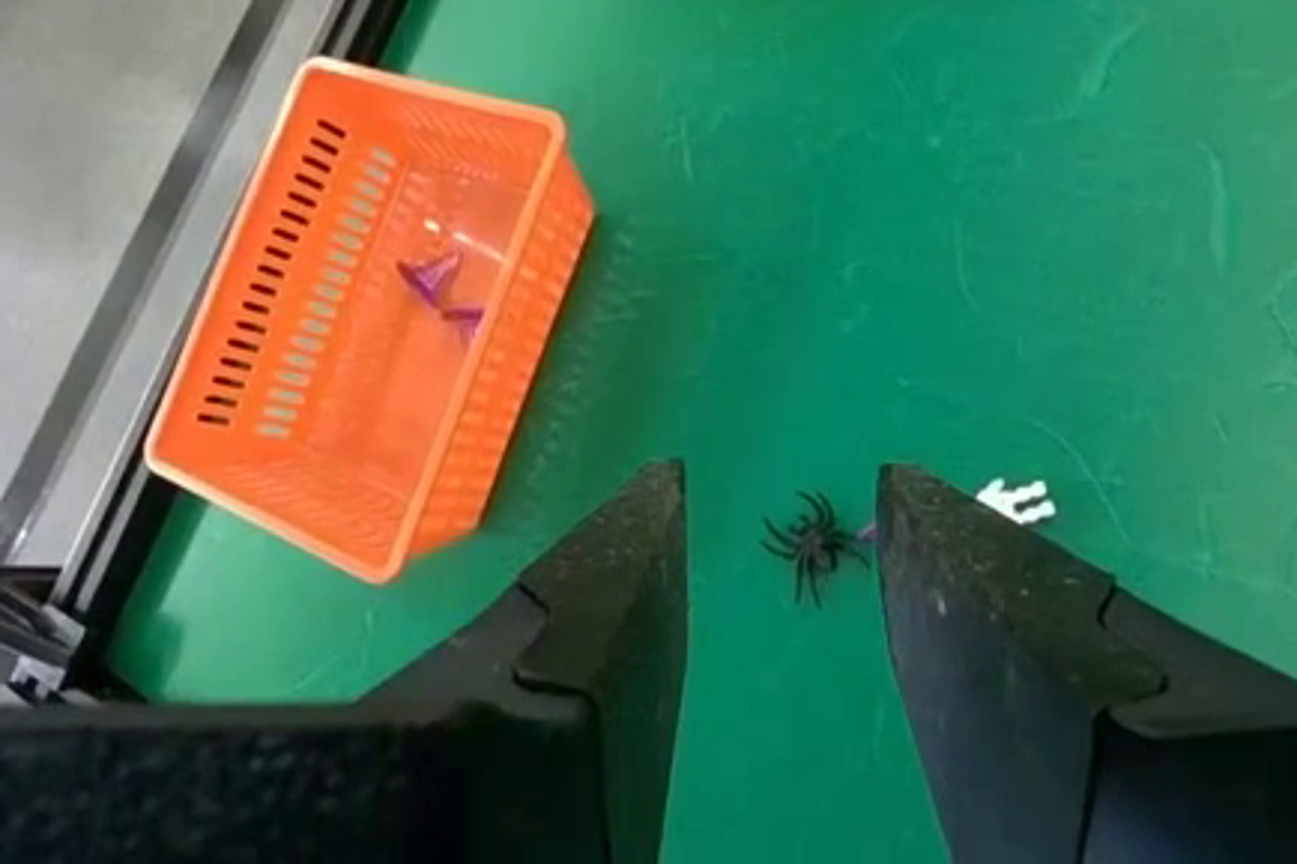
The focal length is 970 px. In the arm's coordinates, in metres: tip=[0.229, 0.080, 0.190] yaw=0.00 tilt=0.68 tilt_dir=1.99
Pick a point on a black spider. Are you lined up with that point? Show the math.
Black spider: at (811, 533)
Where the gripper would land if it went straight down: (940, 562)
Error right in the picture: about -0.038 m
Error up in the picture: about 0.009 m
Picture right, in the arm's axes = (cos(yaw), sin(yaw)) = (cos(0.00), sin(0.00)) = (1.000, 0.000)
Picture up, in the arm's axes = (-sin(yaw), cos(yaw)) = (0.000, 1.000)
Move = error right * picture right + error up * picture up = -0.038 * (1.000, 0.000) + 0.009 * (0.000, 1.000) = (-0.038, 0.009) m
Target = tip + move = (0.229, 0.080) + (-0.038, 0.009) = (0.191, 0.089) m
Length of the move = sqrt((-0.038)^2 + 0.009^2) = 0.039 m
Lined up (within 0.02 m)? 0.039 >= 0.02, so no
